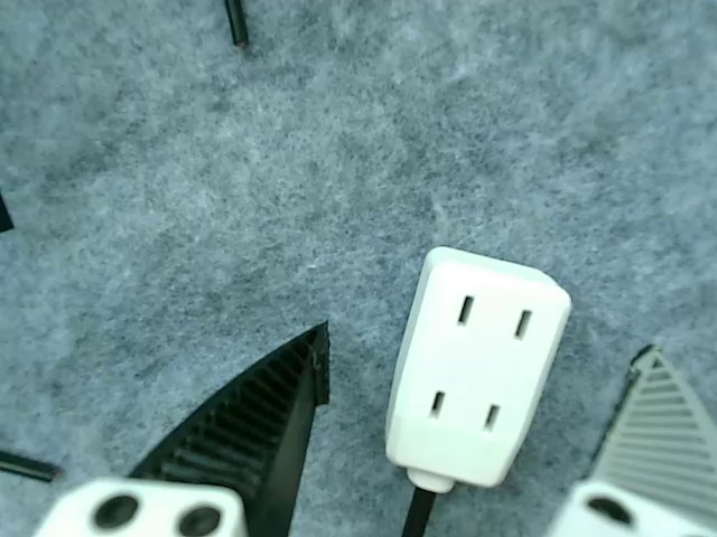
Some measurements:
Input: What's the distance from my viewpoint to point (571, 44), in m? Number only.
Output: 0.108
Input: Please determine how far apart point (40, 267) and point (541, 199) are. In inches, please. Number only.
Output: 4.7
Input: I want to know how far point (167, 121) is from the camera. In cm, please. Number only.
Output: 11.5
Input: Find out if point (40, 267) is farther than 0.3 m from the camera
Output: no
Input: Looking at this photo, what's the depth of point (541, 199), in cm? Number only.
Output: 11.6
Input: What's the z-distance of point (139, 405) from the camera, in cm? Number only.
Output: 13.0
